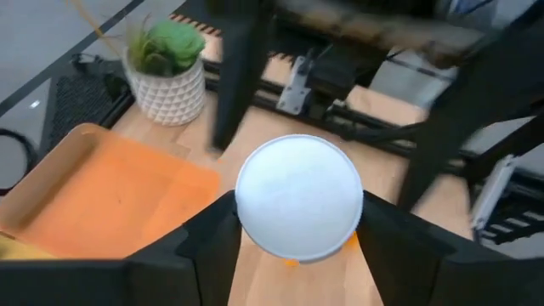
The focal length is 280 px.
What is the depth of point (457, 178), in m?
0.59
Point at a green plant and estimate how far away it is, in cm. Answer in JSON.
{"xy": [167, 46], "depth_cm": 43.7}
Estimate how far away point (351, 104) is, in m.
0.65
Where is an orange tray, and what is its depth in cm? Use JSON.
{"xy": [110, 192], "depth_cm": 45.5}
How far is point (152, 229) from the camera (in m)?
0.44
